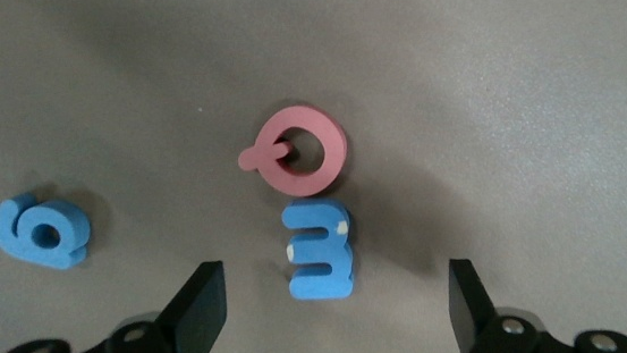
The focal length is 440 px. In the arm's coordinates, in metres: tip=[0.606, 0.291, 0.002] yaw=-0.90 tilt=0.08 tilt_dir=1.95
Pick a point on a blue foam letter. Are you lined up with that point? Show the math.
Blue foam letter: at (329, 282)
Where the gripper would land: (336, 274)
Gap right in the image ≈ -0.003 m
Gap up in the image ≈ -0.002 m
Image right, in the arm's axes = (cos(yaw), sin(yaw)) = (cos(-0.90), sin(-0.90)) = (0.622, -0.783)
Image up, in the arm's axes = (-sin(yaw), cos(yaw)) = (0.783, 0.622)
Move = gap right × image right + gap up × image up = -0.003 × (0.622, -0.783) + (-0.002) × (0.783, 0.622) = (-0.003, 0.001) m
Goal = tip + move = (0.606, 0.291) + (-0.003, 0.001) = (0.603, 0.292) m
Distance to move = √((-0.003)² + 0.001²) = 0.003 m
Lined up (within 0.02 m)? 0.003 < 0.02, so yes
